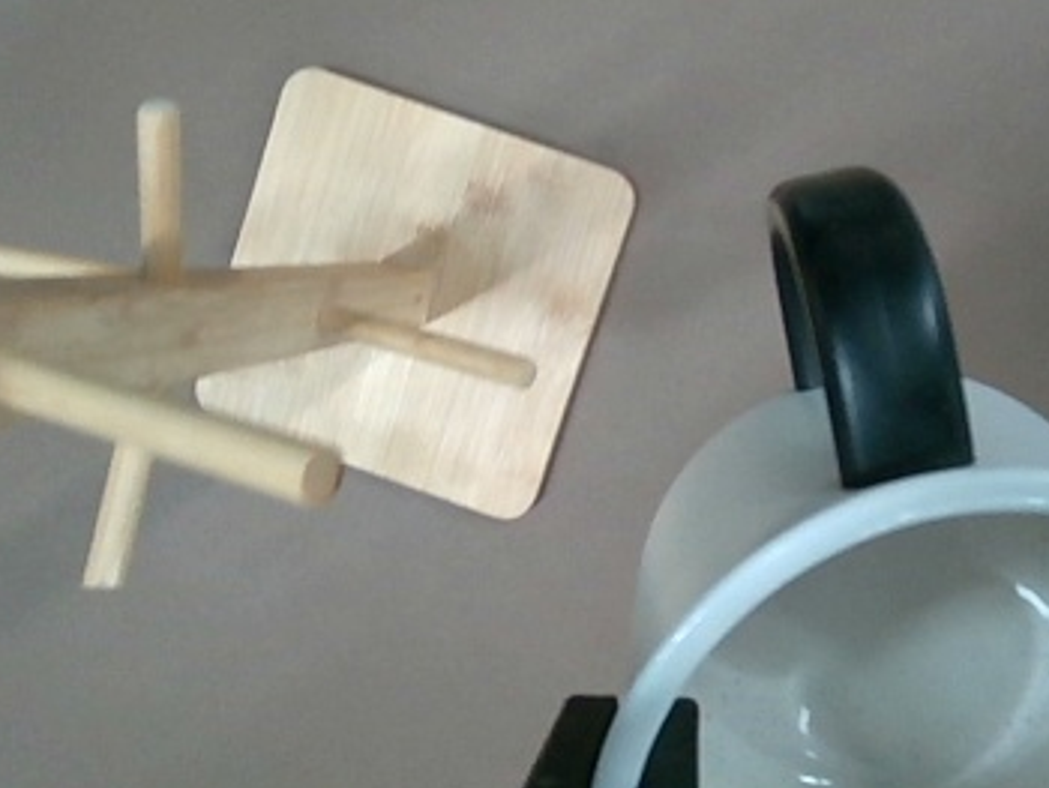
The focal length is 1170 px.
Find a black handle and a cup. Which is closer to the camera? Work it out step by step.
Black handle: at (858, 289), depth ≈ 14.1 cm
Cup: at (960, 648), depth ≈ 22.1 cm
Comparison: 14.1 < 22.1
Closer to the camera: black handle
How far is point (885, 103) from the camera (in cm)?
49.7
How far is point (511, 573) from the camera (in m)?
0.529
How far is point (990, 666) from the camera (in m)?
0.220
